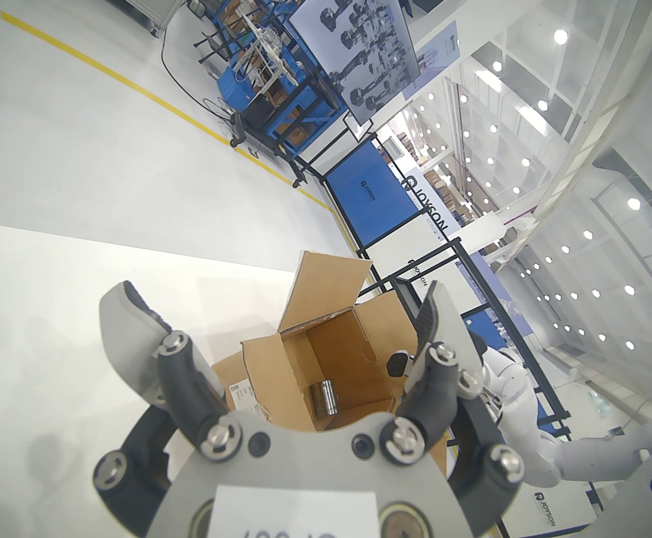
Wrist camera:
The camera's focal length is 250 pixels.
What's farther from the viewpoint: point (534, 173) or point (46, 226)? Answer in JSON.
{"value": "point (534, 173)"}
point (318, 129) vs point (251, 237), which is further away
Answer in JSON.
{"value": "point (318, 129)"}
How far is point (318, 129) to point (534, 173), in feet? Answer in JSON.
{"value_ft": 15.9}
